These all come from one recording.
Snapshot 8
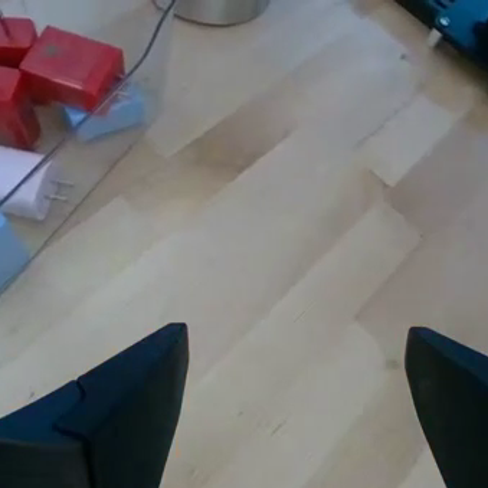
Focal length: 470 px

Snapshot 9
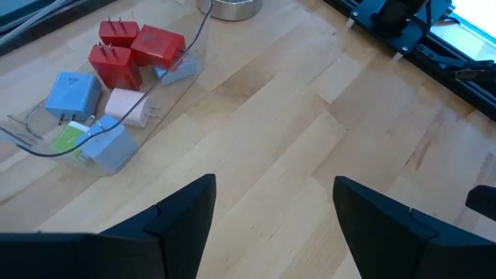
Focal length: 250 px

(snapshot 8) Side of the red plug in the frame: left.
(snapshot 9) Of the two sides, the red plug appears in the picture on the left.
